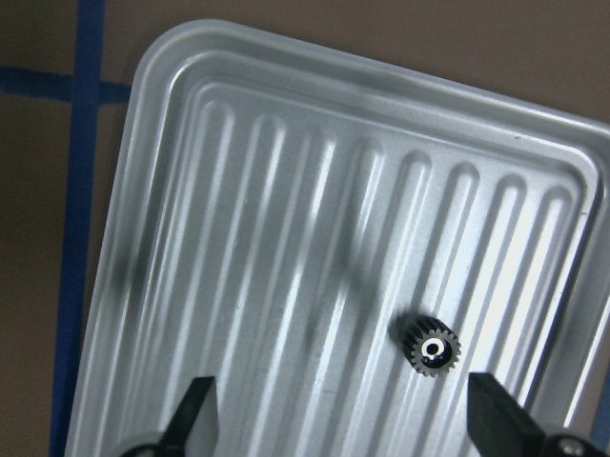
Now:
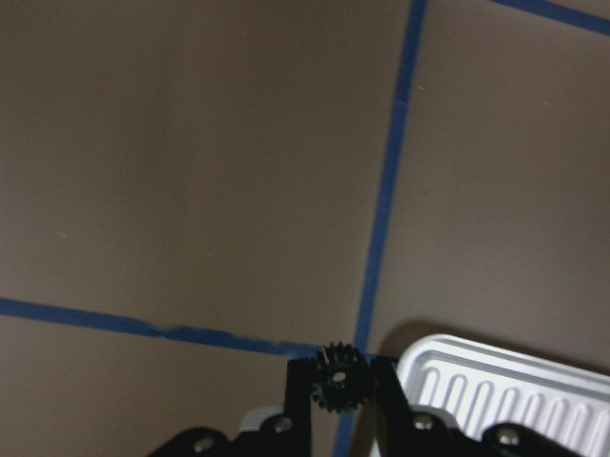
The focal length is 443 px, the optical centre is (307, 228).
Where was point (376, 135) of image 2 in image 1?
out of view
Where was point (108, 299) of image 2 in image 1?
out of view
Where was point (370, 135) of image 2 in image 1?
out of view
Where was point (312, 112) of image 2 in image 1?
out of view
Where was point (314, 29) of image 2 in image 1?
out of view
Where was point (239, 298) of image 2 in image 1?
out of view
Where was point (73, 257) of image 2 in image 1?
out of view
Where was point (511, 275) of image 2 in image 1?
out of view
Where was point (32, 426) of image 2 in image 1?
out of view
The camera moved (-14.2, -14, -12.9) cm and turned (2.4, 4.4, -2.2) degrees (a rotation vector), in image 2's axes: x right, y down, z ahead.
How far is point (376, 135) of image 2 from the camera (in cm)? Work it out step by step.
Match in image 1: out of view, so can't triangulate
Estimated depth ≈ 27.6 cm
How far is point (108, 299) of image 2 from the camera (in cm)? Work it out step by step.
Match in image 1: out of view, so can't triangulate
Estimated depth ≈ 26.8 cm
